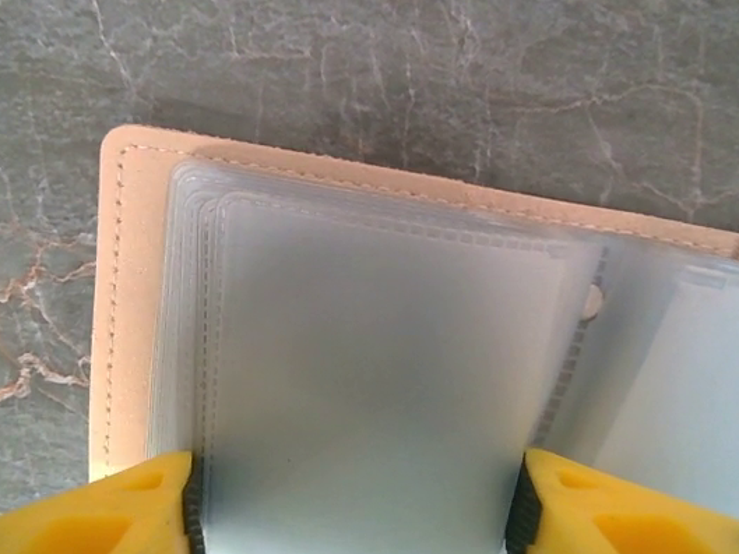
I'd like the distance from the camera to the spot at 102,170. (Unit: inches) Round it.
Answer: around 4 in
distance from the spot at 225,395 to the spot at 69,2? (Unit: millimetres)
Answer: around 70 mm
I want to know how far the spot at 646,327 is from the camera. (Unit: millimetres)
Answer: around 90 mm
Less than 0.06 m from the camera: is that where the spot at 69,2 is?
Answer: nope
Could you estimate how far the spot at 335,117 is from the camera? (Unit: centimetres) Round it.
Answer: around 9 cm
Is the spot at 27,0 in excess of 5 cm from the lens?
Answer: yep
